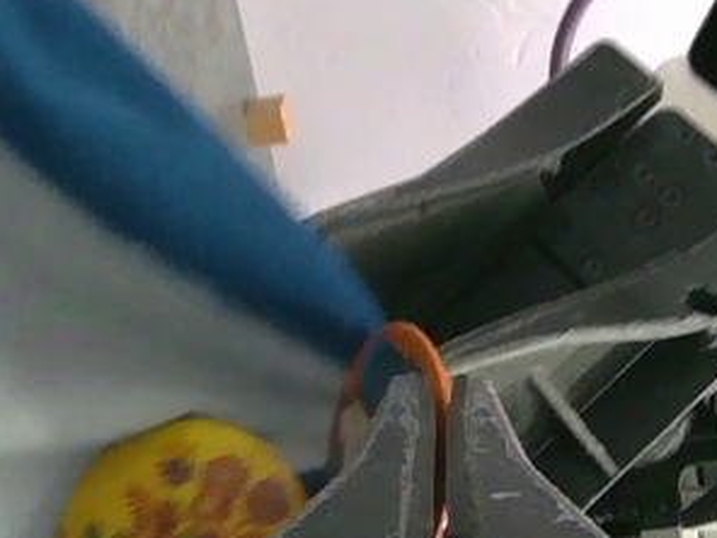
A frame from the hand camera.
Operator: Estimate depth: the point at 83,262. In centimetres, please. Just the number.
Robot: 18.3
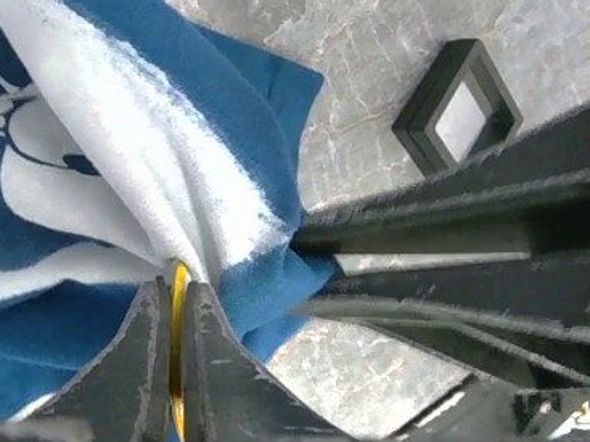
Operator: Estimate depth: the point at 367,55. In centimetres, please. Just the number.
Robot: 37.5
